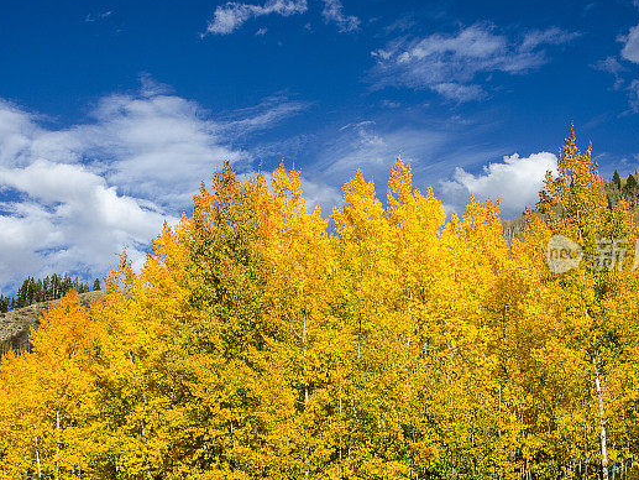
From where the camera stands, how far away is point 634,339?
1720 centimetres

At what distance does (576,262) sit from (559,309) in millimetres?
1828

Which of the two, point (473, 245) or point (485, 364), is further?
point (473, 245)

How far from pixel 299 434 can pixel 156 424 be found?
683cm

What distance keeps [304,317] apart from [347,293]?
2.06 m

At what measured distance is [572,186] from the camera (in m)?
18.9

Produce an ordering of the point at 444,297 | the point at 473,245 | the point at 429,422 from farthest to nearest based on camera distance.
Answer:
the point at 473,245
the point at 444,297
the point at 429,422

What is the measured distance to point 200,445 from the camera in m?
20.2

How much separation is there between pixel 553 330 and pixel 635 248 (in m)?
4.37

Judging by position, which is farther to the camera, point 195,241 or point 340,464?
point 195,241

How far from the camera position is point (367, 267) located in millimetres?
19607

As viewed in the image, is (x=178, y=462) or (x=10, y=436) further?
(x=10, y=436)

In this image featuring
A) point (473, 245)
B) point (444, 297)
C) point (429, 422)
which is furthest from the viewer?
point (473, 245)

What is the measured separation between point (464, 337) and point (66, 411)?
76.4ft

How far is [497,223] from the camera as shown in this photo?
84.7 ft

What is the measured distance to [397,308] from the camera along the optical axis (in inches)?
775

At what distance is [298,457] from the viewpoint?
15670 mm

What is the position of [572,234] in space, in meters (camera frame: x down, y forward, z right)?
(-0.18, 18.26, 9.37)

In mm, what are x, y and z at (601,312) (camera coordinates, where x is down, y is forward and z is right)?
(2571, 17326, 9941)

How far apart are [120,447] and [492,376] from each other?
15.3m

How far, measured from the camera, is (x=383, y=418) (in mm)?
15404

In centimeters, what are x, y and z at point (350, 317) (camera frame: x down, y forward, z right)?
(269, 1709, 107)

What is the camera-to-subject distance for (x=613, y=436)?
705 inches
